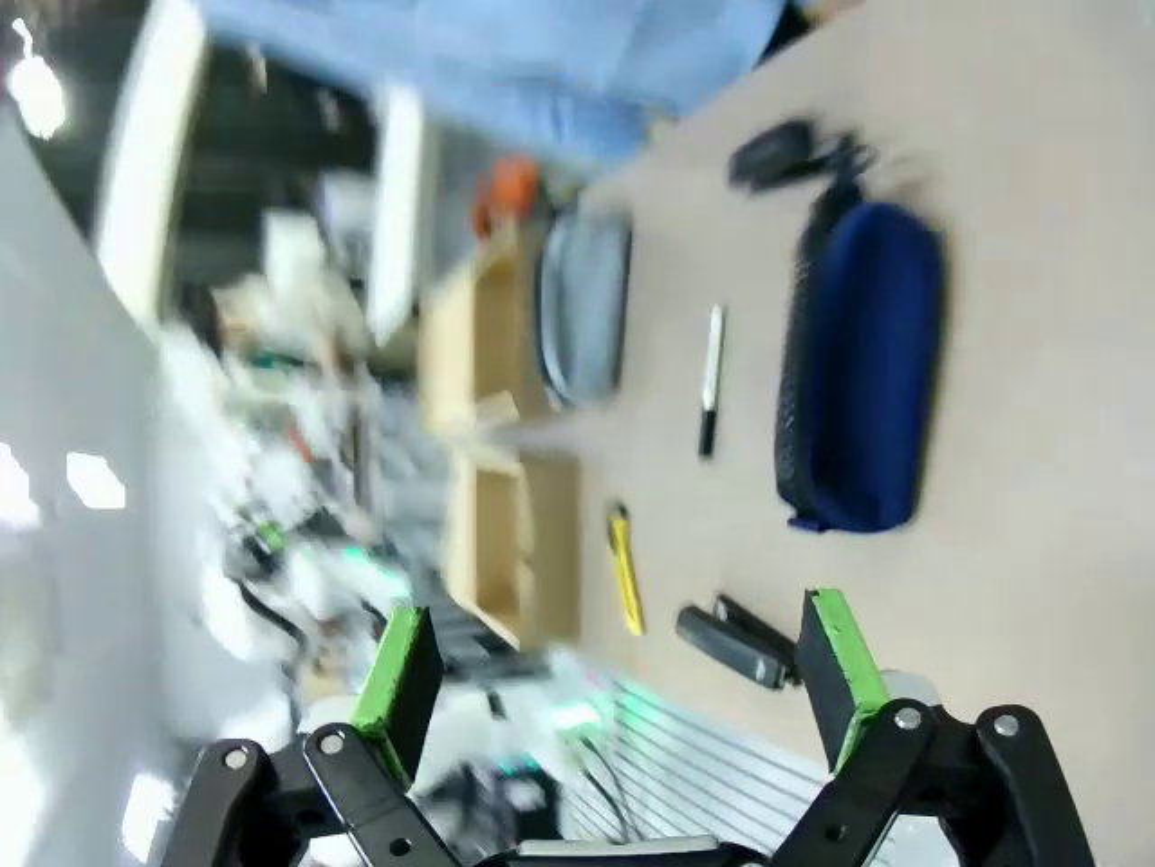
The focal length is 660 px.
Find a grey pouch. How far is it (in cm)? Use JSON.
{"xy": [583, 266], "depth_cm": 72.3}
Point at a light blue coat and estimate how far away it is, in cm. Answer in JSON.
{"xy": [567, 64], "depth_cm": 63.5}
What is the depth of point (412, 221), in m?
1.941
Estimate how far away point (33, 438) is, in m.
2.535
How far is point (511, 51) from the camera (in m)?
0.625
